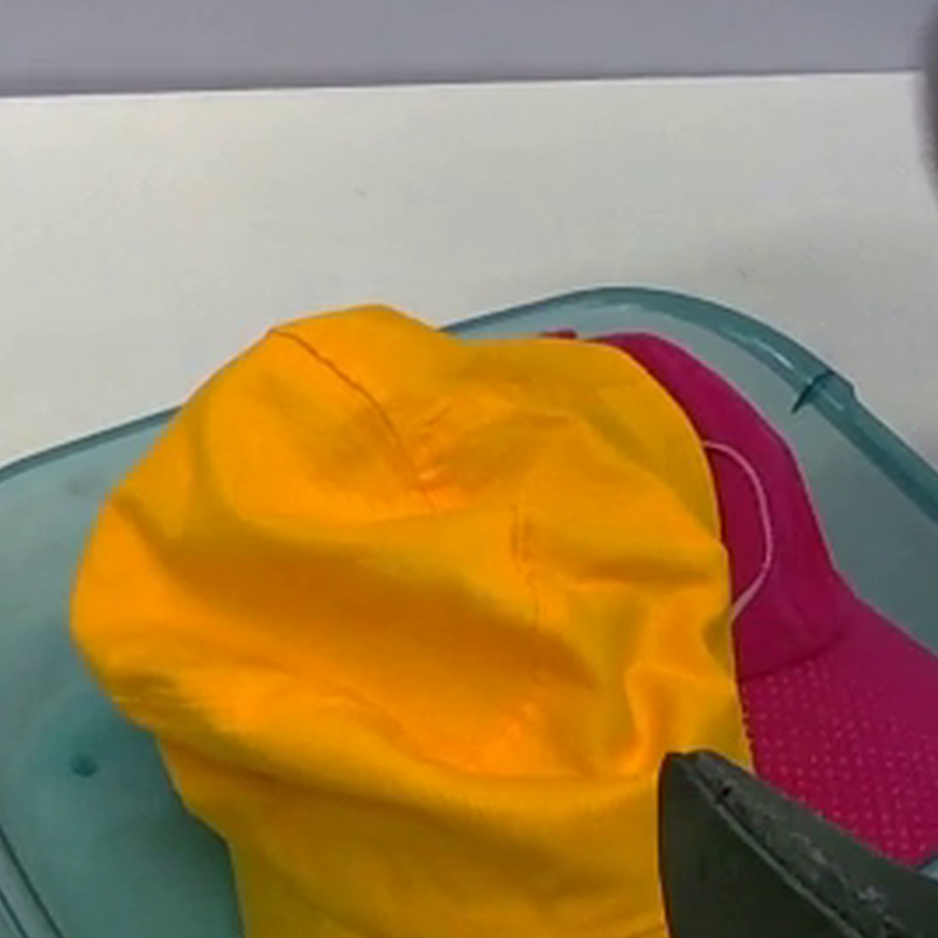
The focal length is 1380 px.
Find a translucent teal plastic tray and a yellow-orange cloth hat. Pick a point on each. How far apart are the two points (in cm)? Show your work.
Translucent teal plastic tray: pixel (89, 897), depth ≈ 41.8 cm
Yellow-orange cloth hat: pixel (400, 596), depth ≈ 32.2 cm
Gap in the image plane ≈ 12.8 cm
Depth gap = 41.8 - 32.2 = 9.6 cm
Straight-line distance = √(gap in the image plane² + depth gap²) = √(12.8² + 9.6²) = 16.0 cm
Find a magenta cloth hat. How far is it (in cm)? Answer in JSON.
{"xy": [866, 729], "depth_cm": 40.0}
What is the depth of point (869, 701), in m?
0.408
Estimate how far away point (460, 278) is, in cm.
64.7
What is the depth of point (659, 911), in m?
0.291
